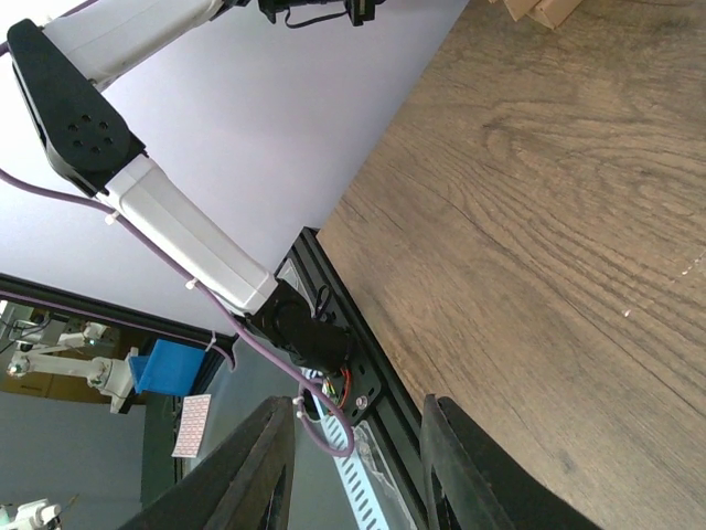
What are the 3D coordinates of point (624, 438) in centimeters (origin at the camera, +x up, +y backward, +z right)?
(-12.1, -29.6, 19.0)

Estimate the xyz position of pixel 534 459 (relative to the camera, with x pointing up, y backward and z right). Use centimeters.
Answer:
(-15.5, -33.9, 14.6)

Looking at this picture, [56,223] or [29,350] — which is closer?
[56,223]

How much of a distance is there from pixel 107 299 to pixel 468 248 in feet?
2.096

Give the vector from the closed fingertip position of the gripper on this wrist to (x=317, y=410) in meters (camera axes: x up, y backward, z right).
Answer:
(-0.163, -0.490, -0.047)

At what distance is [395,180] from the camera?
626mm

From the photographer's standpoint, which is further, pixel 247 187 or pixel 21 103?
pixel 247 187

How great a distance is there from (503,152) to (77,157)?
0.422 m

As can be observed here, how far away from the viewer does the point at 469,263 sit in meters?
0.462

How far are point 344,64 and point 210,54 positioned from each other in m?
0.205

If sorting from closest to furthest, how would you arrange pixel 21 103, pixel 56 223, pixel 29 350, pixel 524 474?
pixel 524 474 < pixel 21 103 < pixel 56 223 < pixel 29 350

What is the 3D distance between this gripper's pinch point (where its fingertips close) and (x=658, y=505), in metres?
0.286

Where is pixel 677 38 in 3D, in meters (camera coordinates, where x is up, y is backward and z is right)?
(0.194, -0.365, 0.280)

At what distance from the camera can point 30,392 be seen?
3622mm

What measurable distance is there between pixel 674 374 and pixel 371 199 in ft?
1.488

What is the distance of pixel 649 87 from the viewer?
0.369 meters

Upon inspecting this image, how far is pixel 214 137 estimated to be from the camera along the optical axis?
2.214ft

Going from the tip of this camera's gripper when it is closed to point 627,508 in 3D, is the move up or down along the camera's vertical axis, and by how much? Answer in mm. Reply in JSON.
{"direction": "down", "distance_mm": 126}

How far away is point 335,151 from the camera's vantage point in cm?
75.5

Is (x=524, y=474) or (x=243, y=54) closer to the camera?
(x=524, y=474)

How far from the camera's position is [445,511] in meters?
0.082

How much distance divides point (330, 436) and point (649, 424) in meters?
0.358

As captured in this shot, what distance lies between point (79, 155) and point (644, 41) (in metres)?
0.515

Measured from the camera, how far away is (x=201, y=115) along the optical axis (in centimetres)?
65.0

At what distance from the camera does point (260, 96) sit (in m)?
0.665

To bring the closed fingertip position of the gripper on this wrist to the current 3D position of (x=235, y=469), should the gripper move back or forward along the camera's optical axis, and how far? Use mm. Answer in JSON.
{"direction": "back", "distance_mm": 33}

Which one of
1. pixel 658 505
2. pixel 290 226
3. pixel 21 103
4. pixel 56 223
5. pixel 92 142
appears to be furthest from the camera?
pixel 290 226
